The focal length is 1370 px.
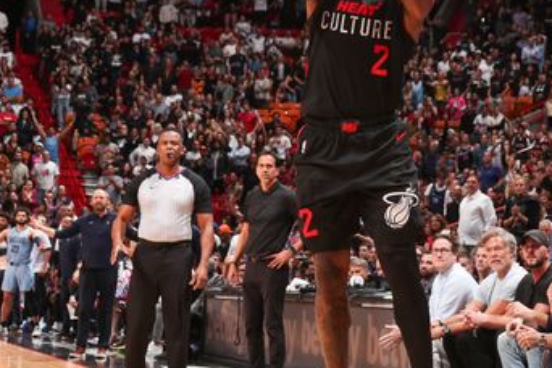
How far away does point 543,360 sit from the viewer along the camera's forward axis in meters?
9.09

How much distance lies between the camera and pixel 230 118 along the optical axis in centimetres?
2766

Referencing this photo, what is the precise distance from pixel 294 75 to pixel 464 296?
2058 centimetres

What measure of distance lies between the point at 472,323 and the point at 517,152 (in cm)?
1306

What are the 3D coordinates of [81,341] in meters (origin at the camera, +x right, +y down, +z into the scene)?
(-2.22, 1.79, 15.92)

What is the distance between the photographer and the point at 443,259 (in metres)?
10.4

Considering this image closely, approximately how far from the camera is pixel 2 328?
20674 mm

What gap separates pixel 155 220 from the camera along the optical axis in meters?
10.3

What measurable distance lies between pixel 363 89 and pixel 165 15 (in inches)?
1056

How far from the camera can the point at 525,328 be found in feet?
29.5

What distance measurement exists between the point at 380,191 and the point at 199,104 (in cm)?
2233

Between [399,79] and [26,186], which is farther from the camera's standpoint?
[26,186]

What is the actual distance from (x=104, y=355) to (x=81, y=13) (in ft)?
58.7

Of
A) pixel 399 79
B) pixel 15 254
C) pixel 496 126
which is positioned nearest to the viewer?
pixel 399 79

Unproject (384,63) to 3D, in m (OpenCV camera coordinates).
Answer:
(0.48, -0.52, 5.96)

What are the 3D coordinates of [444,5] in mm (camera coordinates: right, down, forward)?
(4159, -4393, 33572)

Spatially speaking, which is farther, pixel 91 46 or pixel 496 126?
pixel 91 46

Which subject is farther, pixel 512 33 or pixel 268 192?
pixel 512 33

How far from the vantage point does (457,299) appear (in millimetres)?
10158

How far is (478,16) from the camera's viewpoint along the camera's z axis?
33.0 meters

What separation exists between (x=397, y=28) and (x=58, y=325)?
15.4 meters

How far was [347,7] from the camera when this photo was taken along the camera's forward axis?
19.7ft

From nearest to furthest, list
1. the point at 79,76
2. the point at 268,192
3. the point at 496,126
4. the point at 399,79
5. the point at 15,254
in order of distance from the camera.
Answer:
the point at 399,79, the point at 268,192, the point at 15,254, the point at 496,126, the point at 79,76
